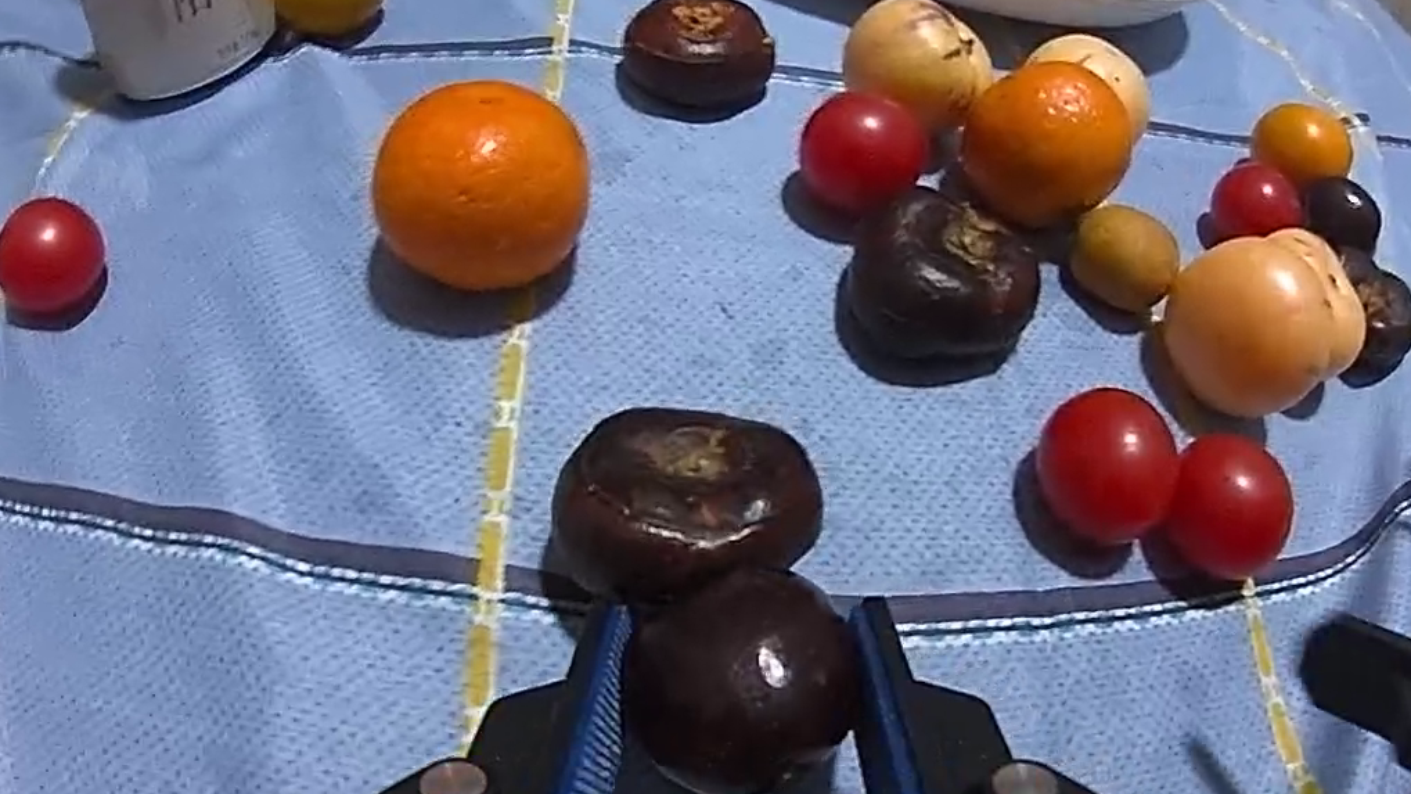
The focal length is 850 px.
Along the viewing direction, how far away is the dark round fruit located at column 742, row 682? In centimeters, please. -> It's roughly 10.4 cm from the lens.
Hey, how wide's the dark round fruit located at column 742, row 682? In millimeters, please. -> My estimate is 33 mm.
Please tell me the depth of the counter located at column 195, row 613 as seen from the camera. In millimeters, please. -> I'd say 131 mm.
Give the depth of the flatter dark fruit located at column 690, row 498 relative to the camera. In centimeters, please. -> 12.8 cm from the camera.
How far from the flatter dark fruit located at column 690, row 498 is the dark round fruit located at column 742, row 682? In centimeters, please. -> About 3.3 cm.
